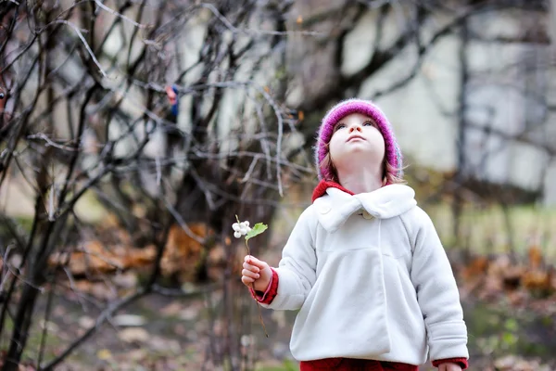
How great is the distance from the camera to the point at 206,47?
674 centimetres

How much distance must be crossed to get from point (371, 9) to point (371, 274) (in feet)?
25.6

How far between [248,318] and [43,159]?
1500 mm

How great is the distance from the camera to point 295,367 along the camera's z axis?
8.45m

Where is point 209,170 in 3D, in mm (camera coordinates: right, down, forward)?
(-455, -102, 8664)

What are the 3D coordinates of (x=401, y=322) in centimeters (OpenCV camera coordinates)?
(40, 45, 423)

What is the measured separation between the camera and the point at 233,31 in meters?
6.12

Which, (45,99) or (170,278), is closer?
(45,99)

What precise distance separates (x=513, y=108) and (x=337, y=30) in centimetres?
1429

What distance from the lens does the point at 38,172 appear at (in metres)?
6.52

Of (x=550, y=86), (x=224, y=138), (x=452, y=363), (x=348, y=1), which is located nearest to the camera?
(x=452, y=363)

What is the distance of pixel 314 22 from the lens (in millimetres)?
12797

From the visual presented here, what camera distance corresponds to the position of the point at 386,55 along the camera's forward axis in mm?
11828

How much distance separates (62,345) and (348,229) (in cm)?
582

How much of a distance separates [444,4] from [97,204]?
456 centimetres

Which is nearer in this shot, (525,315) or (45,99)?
(45,99)

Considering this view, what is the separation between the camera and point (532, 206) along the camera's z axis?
15.1 m

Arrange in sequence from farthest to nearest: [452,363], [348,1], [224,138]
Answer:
[348,1] → [224,138] → [452,363]

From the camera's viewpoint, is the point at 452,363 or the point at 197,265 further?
the point at 197,265

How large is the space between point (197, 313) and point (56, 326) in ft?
5.59

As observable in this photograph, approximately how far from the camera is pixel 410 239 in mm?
4414

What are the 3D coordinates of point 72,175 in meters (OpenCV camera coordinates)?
(-1.14, -0.05, 7.22)

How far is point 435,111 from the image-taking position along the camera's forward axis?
84.0 ft
